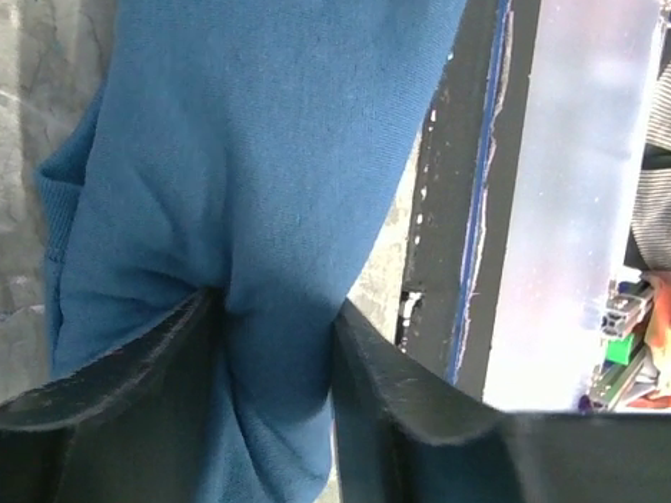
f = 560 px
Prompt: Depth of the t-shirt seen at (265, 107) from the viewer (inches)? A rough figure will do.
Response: 5 in from the camera.

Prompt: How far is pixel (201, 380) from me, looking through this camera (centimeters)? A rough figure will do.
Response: Maybe 13 cm.

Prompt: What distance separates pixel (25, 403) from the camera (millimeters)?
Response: About 73 mm.

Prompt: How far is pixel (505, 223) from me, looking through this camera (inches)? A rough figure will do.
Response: Somewhere near 15 in.

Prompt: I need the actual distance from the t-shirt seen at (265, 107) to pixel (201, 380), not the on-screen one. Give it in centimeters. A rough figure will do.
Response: About 6 cm, straight-line.

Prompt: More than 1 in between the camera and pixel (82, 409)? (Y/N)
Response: Y

